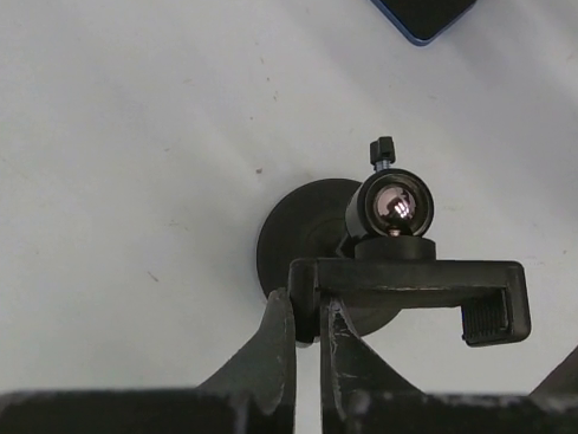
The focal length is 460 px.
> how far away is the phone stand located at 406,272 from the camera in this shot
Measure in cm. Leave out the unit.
13.8
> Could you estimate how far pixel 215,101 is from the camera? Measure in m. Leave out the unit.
0.349
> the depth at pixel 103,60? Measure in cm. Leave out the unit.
35.1
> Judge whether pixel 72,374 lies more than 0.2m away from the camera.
Yes.
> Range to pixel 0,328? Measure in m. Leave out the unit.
0.316
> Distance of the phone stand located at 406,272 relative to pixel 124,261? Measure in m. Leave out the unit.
0.240
